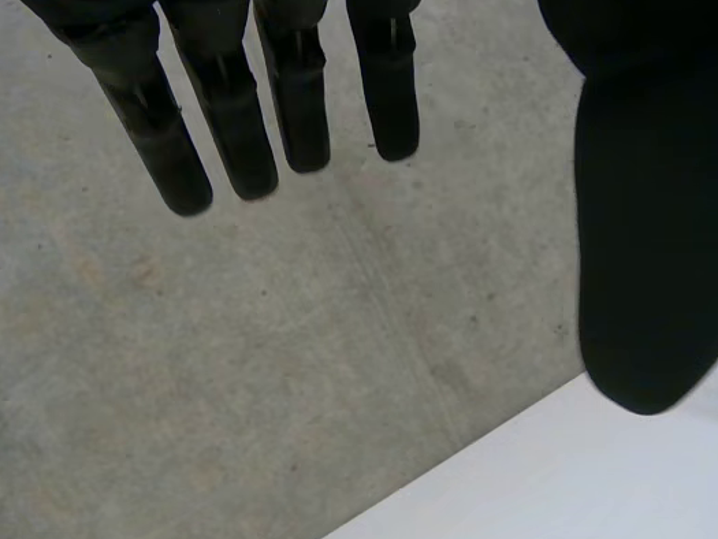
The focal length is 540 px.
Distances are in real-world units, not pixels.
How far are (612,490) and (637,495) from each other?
2.9cm

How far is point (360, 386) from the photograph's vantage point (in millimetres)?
705

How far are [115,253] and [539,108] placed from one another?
1.964 feet

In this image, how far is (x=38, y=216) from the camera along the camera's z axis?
63.9 centimetres

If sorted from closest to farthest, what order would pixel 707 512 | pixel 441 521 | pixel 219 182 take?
pixel 707 512 → pixel 441 521 → pixel 219 182

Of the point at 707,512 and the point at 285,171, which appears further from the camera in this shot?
the point at 285,171

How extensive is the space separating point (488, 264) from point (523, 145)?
178 millimetres

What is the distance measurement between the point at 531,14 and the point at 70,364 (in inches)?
30.12

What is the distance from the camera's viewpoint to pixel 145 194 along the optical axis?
2.170 ft

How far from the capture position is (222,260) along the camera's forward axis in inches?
26.63

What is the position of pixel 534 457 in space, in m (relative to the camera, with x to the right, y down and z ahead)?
(0.209, 0.225, 0.621)

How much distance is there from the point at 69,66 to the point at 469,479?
683 mm

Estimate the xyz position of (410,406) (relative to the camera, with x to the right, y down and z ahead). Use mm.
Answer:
(71, 187, 718)

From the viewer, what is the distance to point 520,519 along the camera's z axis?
52.5 cm

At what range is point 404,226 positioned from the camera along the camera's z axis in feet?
2.37

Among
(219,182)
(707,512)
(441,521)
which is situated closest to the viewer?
(707,512)

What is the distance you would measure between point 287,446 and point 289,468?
29mm

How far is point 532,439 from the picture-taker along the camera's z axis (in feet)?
2.16

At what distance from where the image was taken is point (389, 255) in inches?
28.27

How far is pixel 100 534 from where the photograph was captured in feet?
2.10

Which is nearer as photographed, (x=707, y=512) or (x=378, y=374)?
(x=707, y=512)

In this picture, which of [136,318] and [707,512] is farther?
[136,318]

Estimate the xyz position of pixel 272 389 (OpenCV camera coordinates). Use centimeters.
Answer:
(-10.9, 15.3, 68.4)
